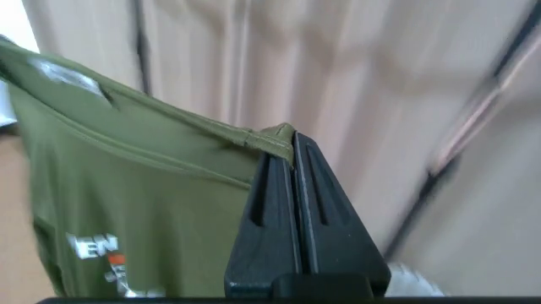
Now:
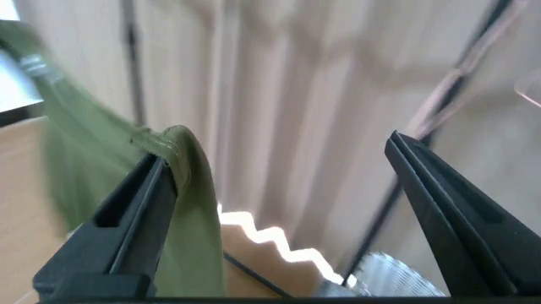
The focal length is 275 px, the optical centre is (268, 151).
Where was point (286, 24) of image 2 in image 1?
[299, 29]
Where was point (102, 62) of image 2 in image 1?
[112, 69]
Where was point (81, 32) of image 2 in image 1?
[92, 39]
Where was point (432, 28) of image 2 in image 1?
[454, 31]
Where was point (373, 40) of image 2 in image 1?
[390, 45]
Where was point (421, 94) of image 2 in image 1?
[441, 100]
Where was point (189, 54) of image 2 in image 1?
[199, 60]
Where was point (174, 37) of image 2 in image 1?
[184, 43]
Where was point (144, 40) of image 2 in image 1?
[153, 47]
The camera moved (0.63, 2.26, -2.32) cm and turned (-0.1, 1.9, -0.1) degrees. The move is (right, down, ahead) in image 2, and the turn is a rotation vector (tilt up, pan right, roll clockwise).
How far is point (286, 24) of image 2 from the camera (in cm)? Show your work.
In image 1: (299, 29)
Lens distortion: small
Without the rotation = (299, 29) rotated by (0.1, -1.9, 0.1) degrees = (290, 29)
Disparity in y = 29 − 24 = 5 px, too small to triangulate
Depth by eye ≈ 73.3 cm
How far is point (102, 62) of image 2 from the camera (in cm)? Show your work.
In image 1: (112, 69)
Lens distortion: small
Without the rotation = (112, 69) rotated by (0.1, -1.9, 0.1) degrees = (100, 67)
Disparity in y = 67 − 62 = 5 px, too small to triangulate
Depth by eye ≈ 106.9 cm
